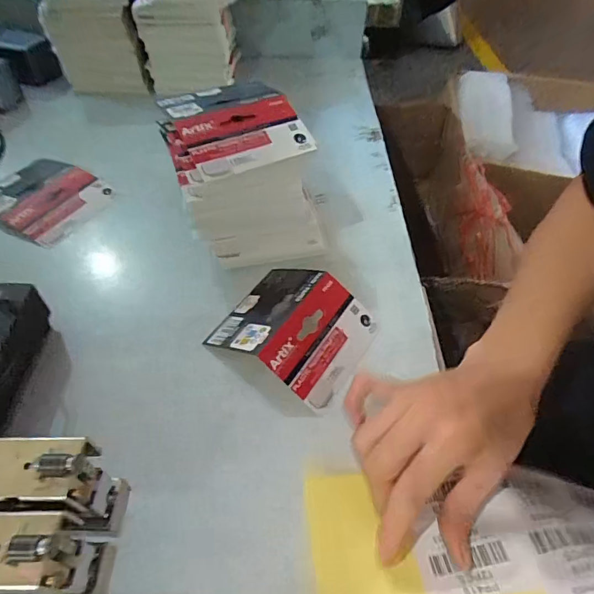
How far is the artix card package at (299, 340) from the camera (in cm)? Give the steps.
Opposite edges: (247, 295), (351, 371)
Physical span: about 10.3 cm
Apparent span = sqrt((351 - 247)^2 + (371 - 295)^2) = 129 px
Focal length: about 440 px
Distance = focal length * physical span / apparent span = 440 * 10.3 / 129 = 35.1 cm
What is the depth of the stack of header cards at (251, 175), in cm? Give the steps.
Opposite edges: (228, 86), (263, 264)
Physical span: about 16.7 cm
Apparent span = sqrt((263 - 228)^2 + (264 - 86)^2) = 181 px
Distance = focal length * physical span / apparent span = 440 * 16.7 / 181 = 40.6 cm
